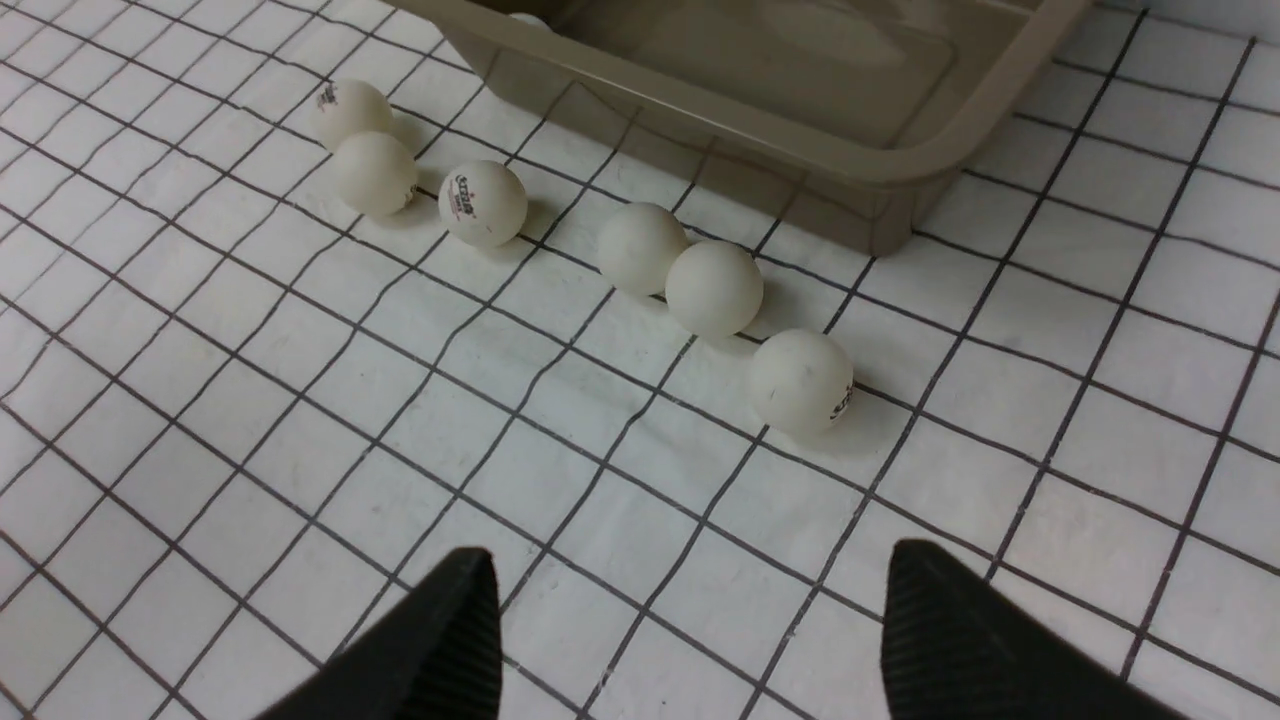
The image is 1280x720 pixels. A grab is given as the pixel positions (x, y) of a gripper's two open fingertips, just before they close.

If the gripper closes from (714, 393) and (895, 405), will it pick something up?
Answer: Yes

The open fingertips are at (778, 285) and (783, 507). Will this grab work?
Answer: No

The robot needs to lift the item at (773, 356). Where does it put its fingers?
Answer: [[723, 424], [883, 351]]

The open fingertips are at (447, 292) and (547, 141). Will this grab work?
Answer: No

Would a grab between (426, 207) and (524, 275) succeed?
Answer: No

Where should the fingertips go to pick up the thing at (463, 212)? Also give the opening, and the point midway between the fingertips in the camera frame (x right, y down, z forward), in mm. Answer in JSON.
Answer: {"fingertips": [[433, 228], [550, 181]], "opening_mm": 51, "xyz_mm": [-65, -66, 352]}

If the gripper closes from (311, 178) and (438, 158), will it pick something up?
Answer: Yes

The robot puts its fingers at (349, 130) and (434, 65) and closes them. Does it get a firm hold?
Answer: No

